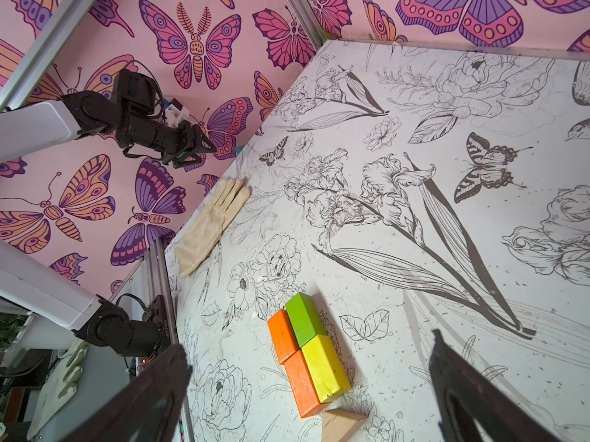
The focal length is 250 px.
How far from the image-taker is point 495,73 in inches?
13.04

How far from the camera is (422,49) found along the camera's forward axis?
42.9cm

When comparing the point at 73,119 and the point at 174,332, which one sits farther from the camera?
the point at 174,332

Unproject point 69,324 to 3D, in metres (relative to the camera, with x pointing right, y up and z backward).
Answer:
(-0.368, -0.158, -0.428)

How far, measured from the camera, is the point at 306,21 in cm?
66.0

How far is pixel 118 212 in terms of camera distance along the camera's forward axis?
697mm

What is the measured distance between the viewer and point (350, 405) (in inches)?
11.22

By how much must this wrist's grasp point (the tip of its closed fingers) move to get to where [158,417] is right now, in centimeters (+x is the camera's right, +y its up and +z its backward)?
(-4.9, -1.1, 1.1)

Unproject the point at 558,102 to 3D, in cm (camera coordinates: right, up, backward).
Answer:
(30.4, 12.7, -27.1)

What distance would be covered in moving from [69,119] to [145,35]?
0.256 m

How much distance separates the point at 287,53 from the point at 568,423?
0.811 meters

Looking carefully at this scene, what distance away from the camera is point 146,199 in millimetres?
712

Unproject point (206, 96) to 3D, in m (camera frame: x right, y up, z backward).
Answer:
(-0.229, 0.304, -0.656)

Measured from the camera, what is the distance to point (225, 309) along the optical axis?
1.556 feet

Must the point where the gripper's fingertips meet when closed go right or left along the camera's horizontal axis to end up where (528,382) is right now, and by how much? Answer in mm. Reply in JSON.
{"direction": "right", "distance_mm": 196}

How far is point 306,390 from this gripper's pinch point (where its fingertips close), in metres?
0.238

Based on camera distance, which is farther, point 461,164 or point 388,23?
point 388,23

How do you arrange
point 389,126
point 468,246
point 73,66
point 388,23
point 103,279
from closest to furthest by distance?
point 468,246, point 389,126, point 388,23, point 73,66, point 103,279

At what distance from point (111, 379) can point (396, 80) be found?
859 millimetres

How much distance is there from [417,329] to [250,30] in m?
0.709

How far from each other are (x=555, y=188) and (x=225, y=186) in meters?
0.599

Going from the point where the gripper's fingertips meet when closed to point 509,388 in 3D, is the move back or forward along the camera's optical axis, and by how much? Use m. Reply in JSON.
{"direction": "forward", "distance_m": 0.117}

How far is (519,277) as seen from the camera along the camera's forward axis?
0.236 metres

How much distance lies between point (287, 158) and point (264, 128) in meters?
0.164

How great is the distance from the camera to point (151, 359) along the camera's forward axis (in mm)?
524

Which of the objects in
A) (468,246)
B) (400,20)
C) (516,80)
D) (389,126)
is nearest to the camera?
(468,246)

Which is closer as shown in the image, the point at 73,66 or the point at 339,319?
the point at 339,319
